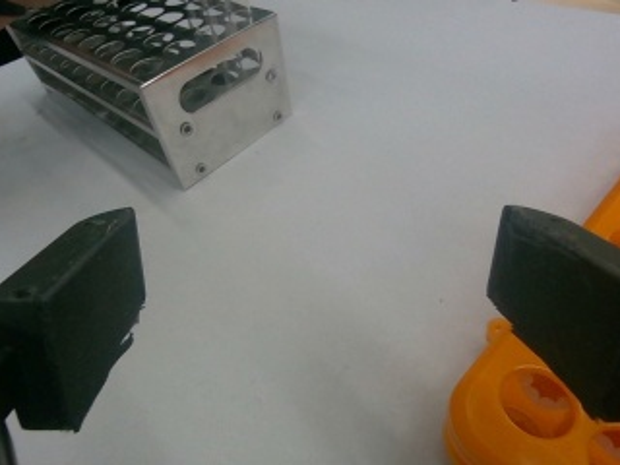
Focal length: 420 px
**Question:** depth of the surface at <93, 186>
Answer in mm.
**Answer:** 284

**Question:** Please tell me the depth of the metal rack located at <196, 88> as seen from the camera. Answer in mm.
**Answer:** 250

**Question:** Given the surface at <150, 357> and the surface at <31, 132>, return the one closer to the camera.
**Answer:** surface at <150, 357>

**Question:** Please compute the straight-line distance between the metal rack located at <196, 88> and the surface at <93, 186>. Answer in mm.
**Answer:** 105

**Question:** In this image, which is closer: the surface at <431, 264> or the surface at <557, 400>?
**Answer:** surface at <557, 400>

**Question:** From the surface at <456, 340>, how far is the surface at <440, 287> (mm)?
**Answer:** 27

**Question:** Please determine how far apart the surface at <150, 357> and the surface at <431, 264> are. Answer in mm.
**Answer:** 141

